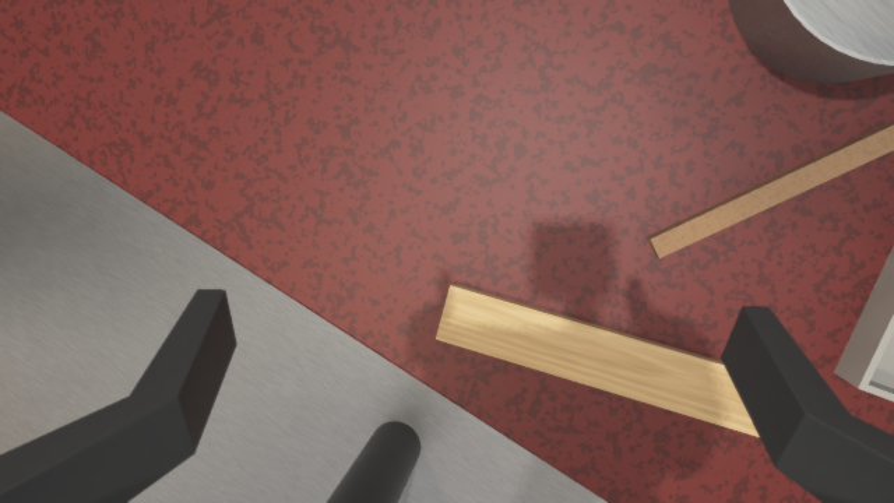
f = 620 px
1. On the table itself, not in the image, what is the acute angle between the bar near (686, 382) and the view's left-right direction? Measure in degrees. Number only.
15
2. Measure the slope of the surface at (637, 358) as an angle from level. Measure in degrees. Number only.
0
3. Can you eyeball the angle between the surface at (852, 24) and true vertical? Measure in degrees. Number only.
90
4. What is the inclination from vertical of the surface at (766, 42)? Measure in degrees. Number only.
4
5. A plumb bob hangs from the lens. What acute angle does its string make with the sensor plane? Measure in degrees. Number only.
79
